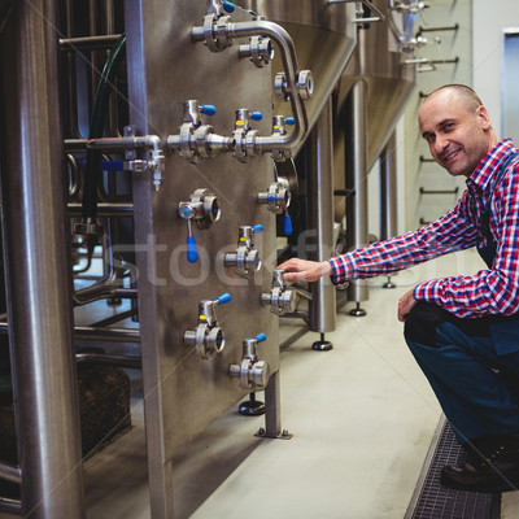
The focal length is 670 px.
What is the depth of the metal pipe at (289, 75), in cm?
130.0
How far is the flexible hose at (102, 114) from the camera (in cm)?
126.1
